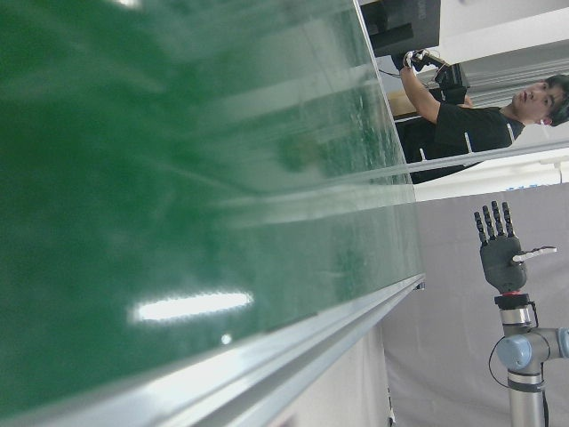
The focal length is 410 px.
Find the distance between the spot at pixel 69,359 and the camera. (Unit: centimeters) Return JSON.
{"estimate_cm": 5.5}

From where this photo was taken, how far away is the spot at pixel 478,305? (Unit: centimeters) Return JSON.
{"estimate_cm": 150.9}

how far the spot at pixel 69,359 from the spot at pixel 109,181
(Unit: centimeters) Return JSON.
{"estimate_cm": 2.5}

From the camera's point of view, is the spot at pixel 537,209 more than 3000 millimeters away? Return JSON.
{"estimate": false}

